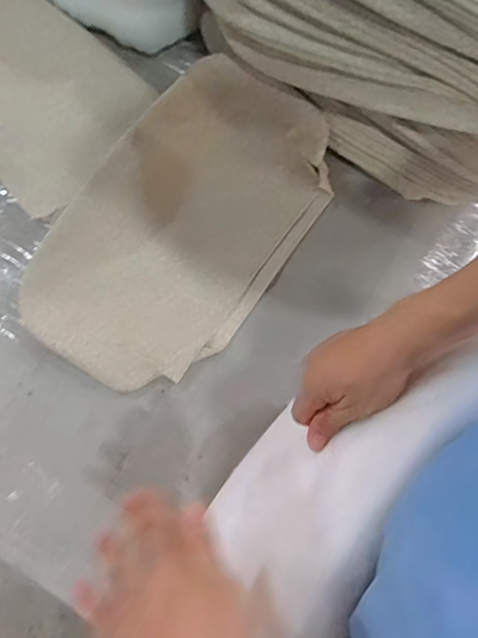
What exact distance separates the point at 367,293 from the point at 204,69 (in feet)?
1.207

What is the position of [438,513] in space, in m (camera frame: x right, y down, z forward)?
(0.123, 0.120, 0.304)

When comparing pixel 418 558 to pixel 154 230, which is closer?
pixel 418 558

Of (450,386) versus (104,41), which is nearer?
(450,386)

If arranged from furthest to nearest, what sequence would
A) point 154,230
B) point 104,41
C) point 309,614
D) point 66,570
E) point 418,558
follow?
point 104,41, point 154,230, point 66,570, point 309,614, point 418,558

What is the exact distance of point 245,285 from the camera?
63.1 centimetres

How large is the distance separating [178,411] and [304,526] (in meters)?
0.238

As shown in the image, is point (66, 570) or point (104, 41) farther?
point (104, 41)

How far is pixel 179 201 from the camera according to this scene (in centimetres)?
63.2

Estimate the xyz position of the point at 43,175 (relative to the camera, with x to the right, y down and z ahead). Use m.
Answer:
(-0.239, -0.176, 0.601)

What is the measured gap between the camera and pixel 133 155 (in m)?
0.602

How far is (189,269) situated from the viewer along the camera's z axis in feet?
2.081

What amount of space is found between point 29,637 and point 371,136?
4.593 feet

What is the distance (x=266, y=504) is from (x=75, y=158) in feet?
1.495

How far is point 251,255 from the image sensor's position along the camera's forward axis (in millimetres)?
641

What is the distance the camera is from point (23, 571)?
53.7 centimetres

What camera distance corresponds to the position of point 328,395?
1.453 feet

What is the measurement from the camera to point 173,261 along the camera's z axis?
632mm

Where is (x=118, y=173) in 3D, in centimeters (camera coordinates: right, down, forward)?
(-14.7, -17.7, 60.0)

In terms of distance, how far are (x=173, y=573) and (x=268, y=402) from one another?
296 mm

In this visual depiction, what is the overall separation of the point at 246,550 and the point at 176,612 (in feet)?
0.462

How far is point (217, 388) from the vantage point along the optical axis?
1.960ft

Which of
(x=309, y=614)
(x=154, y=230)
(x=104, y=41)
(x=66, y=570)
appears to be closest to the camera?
(x=309, y=614)
